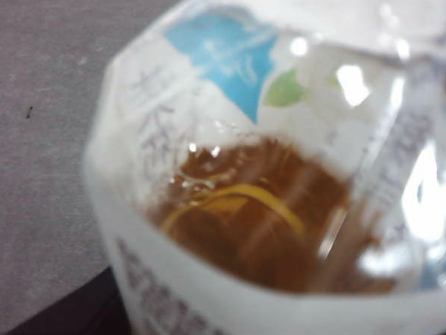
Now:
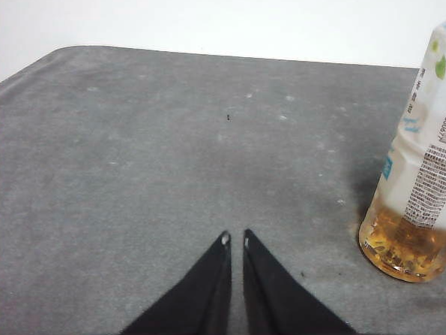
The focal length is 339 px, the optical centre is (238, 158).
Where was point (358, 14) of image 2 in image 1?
out of view
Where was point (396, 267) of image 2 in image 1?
out of view
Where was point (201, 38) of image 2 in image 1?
out of view
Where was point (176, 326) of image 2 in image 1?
on the gripper
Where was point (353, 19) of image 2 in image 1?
out of view
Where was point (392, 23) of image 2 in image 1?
out of view
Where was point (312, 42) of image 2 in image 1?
out of view
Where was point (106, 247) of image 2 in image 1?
out of view
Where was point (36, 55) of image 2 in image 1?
out of view
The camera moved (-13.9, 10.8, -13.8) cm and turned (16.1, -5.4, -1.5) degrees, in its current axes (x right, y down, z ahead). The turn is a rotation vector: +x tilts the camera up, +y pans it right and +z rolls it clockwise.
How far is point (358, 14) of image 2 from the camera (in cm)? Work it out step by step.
In image 1: out of view, so can't triangulate
Estimated depth ~ 65.8 cm
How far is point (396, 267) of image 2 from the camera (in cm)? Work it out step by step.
In image 1: out of view, so can't triangulate
Estimated depth ~ 25.2 cm
